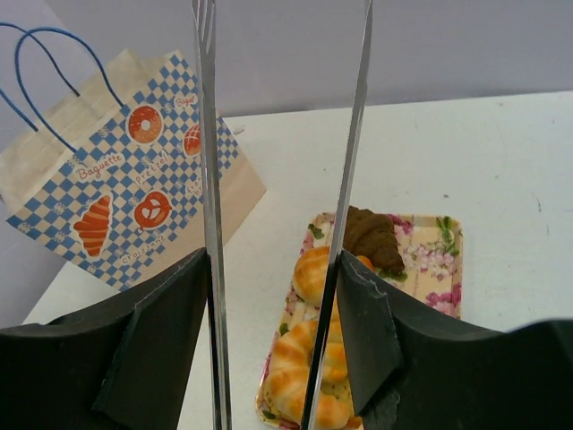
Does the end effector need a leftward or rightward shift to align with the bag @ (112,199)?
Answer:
left
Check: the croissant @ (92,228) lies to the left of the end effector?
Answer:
Yes.
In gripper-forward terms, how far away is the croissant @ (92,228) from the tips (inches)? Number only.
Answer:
6.4
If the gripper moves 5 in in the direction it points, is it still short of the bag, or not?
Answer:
Yes.
